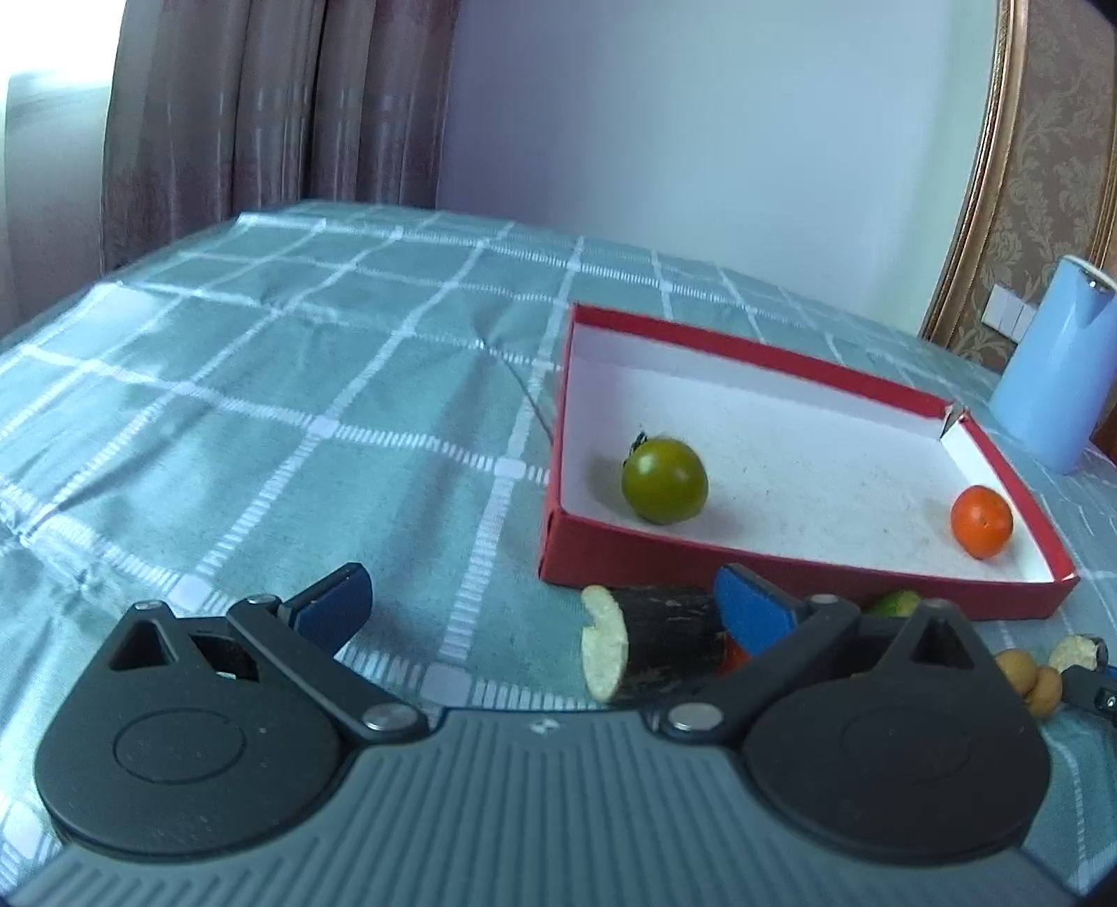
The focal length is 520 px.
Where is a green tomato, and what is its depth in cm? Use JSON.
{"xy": [664, 483], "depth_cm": 19.4}
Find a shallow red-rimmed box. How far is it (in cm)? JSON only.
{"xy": [839, 470], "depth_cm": 27.0}
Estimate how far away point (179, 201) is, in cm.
64.7
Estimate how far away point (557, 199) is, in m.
1.148
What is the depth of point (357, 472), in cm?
20.5
